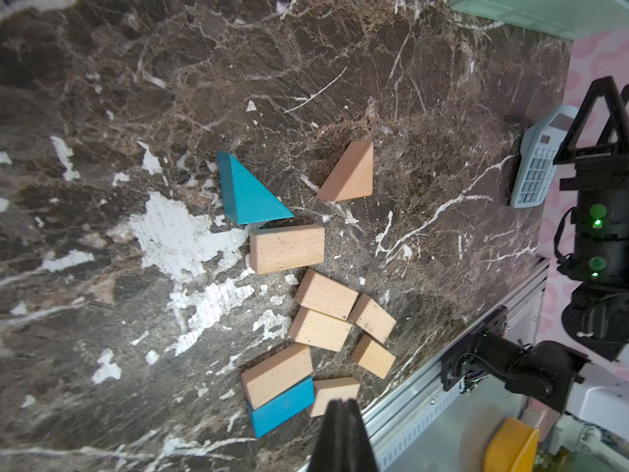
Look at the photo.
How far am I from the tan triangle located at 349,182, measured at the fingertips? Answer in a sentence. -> The gap from the gripper tips to the tan triangle located at 349,182 is around 164 mm.
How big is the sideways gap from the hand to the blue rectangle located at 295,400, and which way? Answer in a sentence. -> To line the gripper up with the blue rectangle located at 295,400, it needs to move 46 mm left.
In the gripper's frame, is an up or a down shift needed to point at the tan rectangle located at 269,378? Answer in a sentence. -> In the gripper's own frame, pointing straight at the tan rectangle located at 269,378 requires the gripper to move down.
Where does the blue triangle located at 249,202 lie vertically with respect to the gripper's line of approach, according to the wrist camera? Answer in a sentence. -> Aligning the fingers with the blue triangle located at 249,202, as seen in the wrist camera, takes a vertical move of 34 mm up.
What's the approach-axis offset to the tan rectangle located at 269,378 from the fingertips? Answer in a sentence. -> The gripper's remaining advance to be level with the tan rectangle located at 269,378 is 109 mm.
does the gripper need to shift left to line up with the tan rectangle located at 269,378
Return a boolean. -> True
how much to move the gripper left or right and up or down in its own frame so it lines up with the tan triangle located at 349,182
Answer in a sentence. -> The in-plane displacement from the gripper axis to the tan triangle located at 349,182 amounts to 4 mm right and 34 mm up.
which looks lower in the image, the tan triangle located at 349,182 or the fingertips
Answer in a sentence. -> The fingertips are lower in the image.
